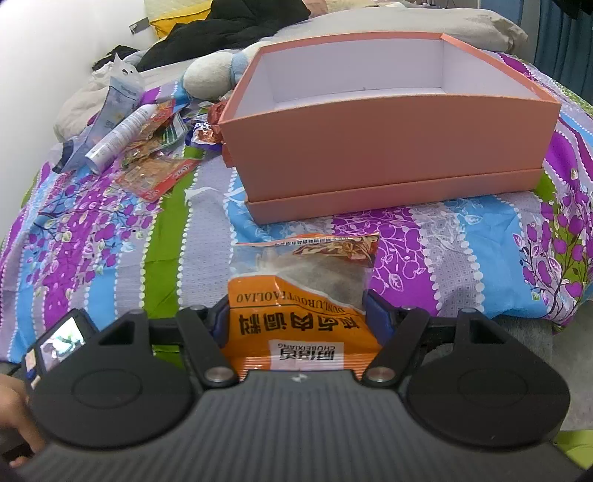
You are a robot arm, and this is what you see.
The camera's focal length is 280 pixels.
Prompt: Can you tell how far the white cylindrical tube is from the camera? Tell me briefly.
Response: 47.2cm or so.

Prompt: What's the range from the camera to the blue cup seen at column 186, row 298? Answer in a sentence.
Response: I can't see the blue cup here.

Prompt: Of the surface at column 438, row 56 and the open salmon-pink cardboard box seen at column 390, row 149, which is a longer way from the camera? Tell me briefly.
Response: Farther: the surface at column 438, row 56

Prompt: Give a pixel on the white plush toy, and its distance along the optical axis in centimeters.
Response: column 211, row 76, 47.1cm

